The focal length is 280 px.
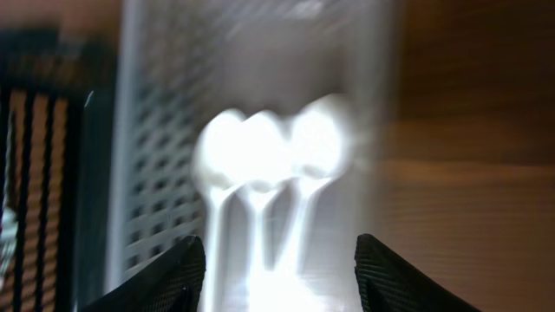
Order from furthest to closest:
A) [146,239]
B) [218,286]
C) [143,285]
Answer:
[218,286]
[146,239]
[143,285]

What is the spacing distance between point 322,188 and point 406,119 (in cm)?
7.5

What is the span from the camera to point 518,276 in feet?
0.57

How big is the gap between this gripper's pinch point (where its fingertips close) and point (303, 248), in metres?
0.12

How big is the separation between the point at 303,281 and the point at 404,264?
151mm

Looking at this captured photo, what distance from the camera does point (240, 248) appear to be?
0.22 m

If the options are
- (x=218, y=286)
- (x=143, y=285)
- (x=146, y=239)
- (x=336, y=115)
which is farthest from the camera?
(x=218, y=286)

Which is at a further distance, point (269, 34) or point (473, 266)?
point (269, 34)

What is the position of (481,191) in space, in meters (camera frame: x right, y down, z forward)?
(0.133, 0.023, 0.180)

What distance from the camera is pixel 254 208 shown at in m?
0.21

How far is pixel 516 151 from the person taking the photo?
0.575ft

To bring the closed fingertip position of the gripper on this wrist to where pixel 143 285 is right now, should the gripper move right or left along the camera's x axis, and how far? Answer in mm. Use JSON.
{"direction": "left", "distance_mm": 29}

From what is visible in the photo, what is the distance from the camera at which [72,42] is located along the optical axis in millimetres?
233

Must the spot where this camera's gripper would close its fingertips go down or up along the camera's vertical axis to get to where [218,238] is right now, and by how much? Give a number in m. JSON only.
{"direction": "down", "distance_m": 0.031}

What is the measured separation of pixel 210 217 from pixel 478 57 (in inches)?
8.60

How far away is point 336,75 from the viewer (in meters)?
0.20

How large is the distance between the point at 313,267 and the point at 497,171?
0.450ft

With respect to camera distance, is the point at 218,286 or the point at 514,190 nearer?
the point at 514,190

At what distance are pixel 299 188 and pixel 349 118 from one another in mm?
62

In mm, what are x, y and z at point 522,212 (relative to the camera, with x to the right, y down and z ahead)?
(155, 36, 174)

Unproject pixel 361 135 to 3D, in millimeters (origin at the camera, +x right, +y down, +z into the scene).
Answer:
(61, -14, 198)

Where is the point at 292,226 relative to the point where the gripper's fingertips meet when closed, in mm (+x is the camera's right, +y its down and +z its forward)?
(13, 18, 113)

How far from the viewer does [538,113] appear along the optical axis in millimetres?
173

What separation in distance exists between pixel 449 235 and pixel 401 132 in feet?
0.25

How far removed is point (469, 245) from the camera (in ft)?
0.59

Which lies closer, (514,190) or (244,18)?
(514,190)

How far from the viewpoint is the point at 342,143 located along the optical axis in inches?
7.90
